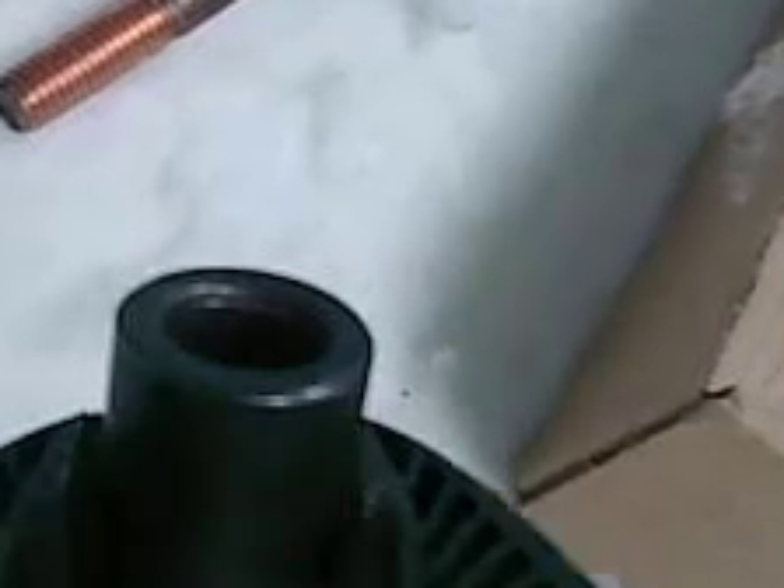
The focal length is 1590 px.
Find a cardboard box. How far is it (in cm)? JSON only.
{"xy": [757, 148], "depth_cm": 21.6}
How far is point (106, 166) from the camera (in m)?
0.228
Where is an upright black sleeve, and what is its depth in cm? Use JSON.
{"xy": [229, 446], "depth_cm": 11.4}
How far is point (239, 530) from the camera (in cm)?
11.7
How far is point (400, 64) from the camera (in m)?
0.252
